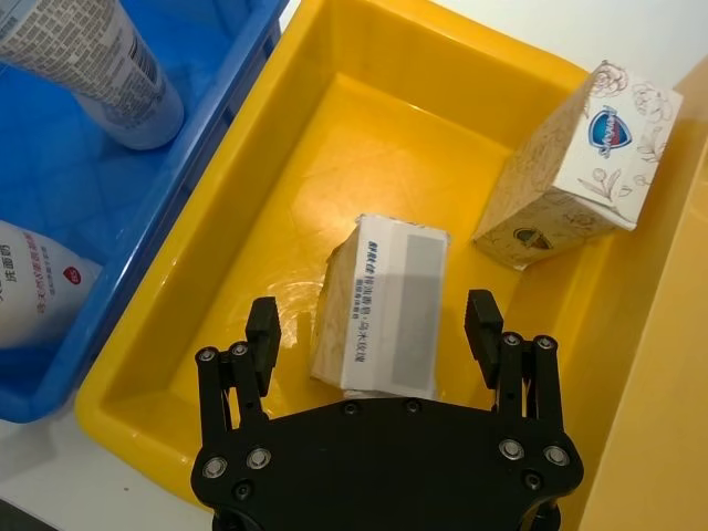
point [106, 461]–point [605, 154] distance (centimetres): 28.3
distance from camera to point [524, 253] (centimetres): 22.3
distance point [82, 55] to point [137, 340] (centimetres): 11.9
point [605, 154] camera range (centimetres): 16.0
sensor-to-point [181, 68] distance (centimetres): 27.0
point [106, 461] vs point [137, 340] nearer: point [137, 340]
